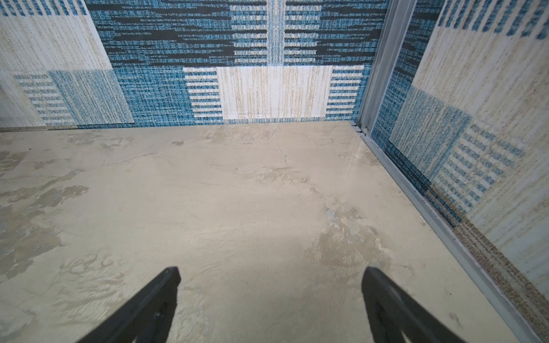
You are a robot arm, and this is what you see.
- Next, the distance between point (433, 216) and point (286, 299). I need it in cm.
= 28.2
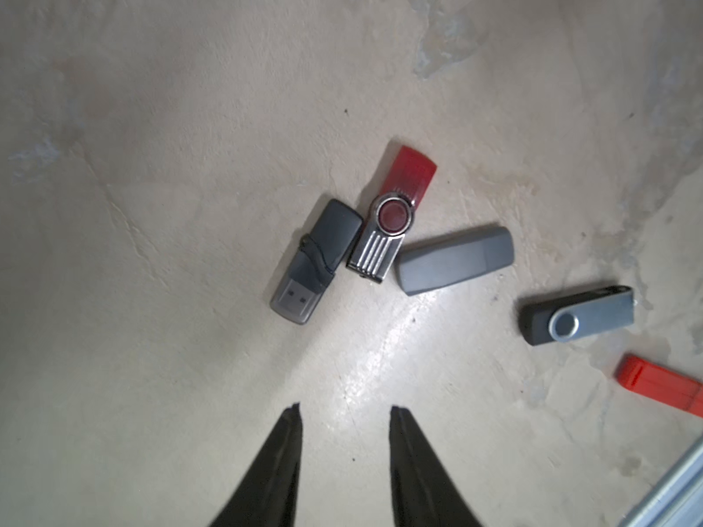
- Next, the distance between point (465, 371) and point (186, 291). I need it in cm.
= 13.7
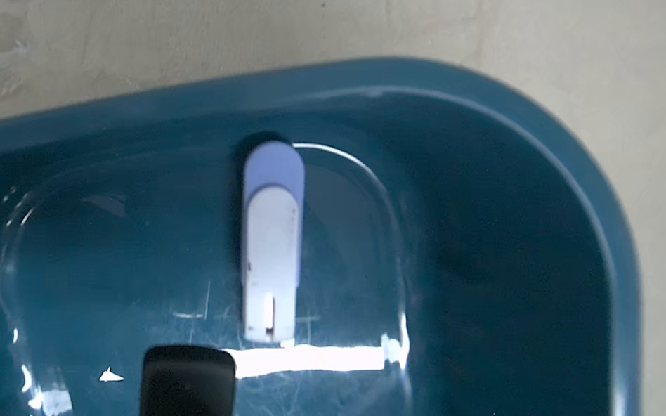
- Next, the distance between point (494, 24) and point (536, 150). I need it in cm.
= 7.7
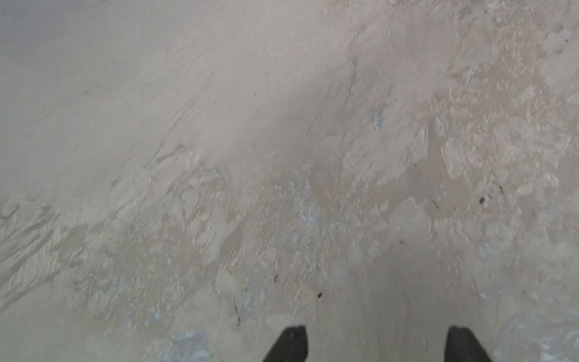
- Next, the distance between point (85, 119) and point (158, 231). I need it in cm.
= 9.5
